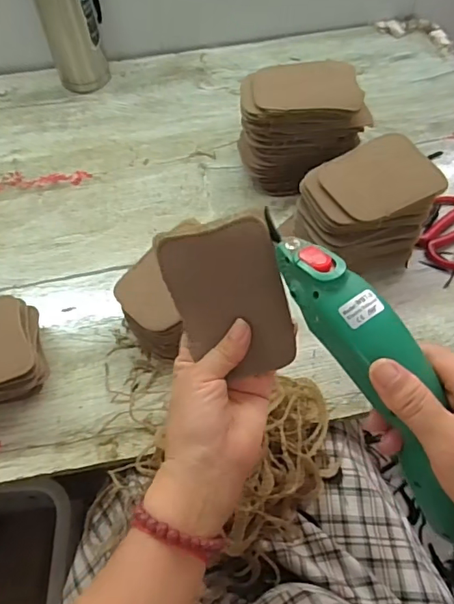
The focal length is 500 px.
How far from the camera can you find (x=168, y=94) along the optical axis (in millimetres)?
733

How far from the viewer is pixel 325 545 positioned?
1.459 ft

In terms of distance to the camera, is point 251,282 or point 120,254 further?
point 120,254

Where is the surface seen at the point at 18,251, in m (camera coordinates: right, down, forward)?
(-0.249, -0.060, 0.594)

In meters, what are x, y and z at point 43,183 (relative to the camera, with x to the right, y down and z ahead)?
(-0.241, -0.156, 0.650)

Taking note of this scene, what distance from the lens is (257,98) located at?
1.820ft

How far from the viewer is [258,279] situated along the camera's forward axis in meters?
0.35

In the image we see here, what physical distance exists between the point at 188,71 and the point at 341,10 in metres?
0.33

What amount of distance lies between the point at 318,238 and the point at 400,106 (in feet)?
1.05

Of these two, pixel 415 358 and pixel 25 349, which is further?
pixel 25 349

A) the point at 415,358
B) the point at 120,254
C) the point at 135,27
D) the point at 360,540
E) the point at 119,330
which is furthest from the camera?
the point at 135,27

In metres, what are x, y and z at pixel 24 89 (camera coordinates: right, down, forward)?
(-0.307, -0.323, 0.751)

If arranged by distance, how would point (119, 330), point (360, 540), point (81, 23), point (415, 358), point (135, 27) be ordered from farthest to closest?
point (135, 27), point (81, 23), point (119, 330), point (360, 540), point (415, 358)

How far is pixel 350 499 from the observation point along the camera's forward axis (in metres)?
0.46

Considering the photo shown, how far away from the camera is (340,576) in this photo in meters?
0.43

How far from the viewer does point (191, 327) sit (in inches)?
14.73

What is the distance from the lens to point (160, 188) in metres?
0.64

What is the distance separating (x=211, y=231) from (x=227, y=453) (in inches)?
5.97

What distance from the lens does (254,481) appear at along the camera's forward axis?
0.43 m

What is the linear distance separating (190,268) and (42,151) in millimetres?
431

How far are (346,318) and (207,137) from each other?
1.566ft

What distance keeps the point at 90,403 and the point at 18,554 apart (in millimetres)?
309

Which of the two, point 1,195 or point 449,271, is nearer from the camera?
point 449,271
